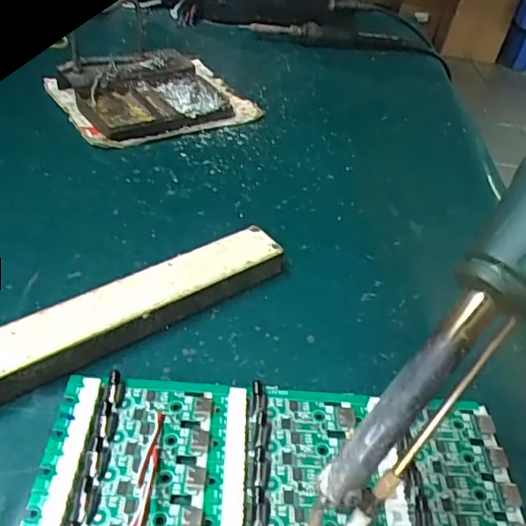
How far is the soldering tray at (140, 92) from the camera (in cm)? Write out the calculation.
Edges: (42, 78), (263, 114)
True span ≈ 18.9 cm
Span in pixels = √((263 − 42)² + (114 − 78)²) = 224 px
Focal length ≈ 520 px
Depth = focal length × true span / span in pixels = 520 × 18.9 / 224 = 43.9 cm
